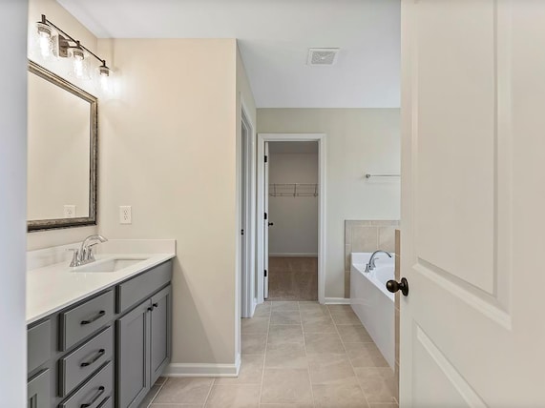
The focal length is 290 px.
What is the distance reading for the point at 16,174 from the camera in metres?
0.50

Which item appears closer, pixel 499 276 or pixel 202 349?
pixel 499 276

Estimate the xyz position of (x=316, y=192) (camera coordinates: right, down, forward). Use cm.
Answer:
(103, -28, 681)

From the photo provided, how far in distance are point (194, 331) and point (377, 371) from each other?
1.35 m

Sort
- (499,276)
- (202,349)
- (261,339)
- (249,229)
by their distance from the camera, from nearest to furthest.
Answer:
(499,276) < (202,349) < (261,339) < (249,229)

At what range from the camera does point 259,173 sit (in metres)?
3.55

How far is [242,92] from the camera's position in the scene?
2.50m

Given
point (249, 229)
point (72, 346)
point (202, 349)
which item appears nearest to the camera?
point (72, 346)

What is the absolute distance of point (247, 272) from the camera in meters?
3.15

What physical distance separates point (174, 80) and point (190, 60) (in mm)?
184

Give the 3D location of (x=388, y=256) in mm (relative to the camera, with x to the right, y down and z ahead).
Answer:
(1383, 627, 3437)

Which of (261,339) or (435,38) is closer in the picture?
(435,38)

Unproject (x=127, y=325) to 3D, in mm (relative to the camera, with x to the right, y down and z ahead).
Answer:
(-748, 630, 1560)

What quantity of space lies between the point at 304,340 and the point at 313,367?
0.43 meters

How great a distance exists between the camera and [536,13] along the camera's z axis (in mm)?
433

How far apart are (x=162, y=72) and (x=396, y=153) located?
8.91 feet

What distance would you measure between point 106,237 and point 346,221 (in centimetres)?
254

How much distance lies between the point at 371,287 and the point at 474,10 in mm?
2447

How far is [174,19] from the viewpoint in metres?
1.90

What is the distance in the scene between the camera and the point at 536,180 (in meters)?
0.44

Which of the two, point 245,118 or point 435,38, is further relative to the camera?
point 245,118

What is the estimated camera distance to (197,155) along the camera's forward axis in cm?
212

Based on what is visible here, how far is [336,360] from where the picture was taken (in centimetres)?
226
